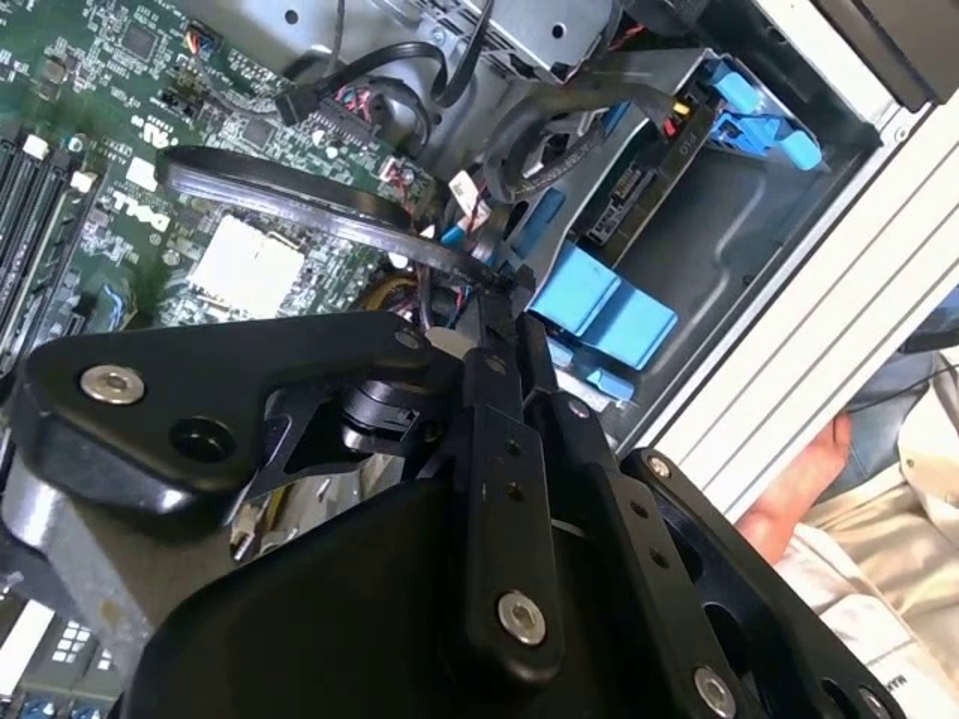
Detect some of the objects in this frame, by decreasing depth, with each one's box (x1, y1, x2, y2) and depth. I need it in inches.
- green motherboard: [0, 0, 433, 370]; 10.4 in
- black ram module: [0, 150, 73, 339]; 10.2 in

